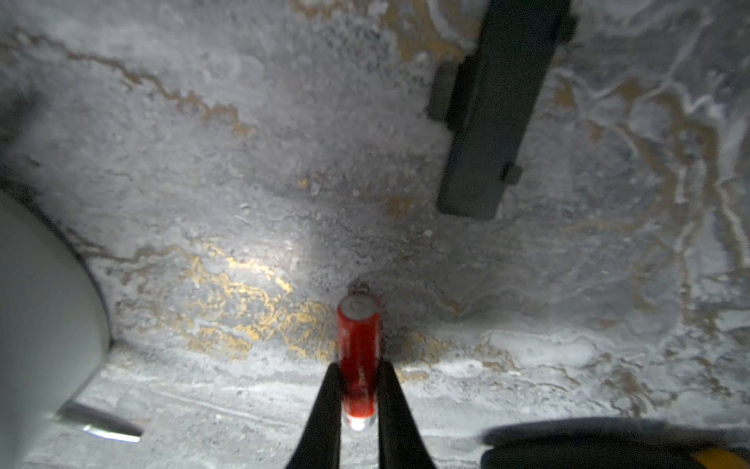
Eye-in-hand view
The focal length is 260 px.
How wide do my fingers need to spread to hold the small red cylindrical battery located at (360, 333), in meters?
About 0.014 m.
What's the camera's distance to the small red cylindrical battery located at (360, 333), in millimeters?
About 82 mm.
